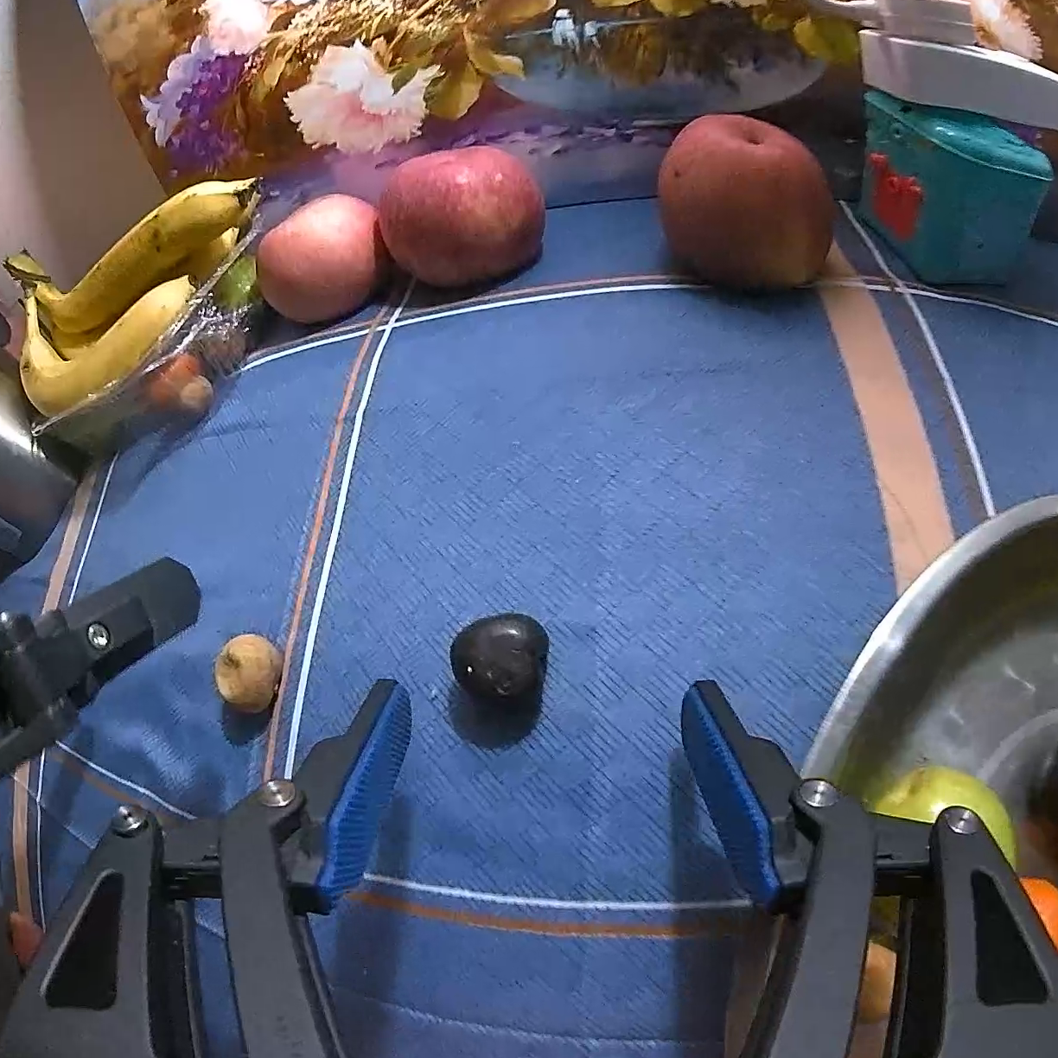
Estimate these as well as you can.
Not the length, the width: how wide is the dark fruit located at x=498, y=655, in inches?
approximately 1.0 in
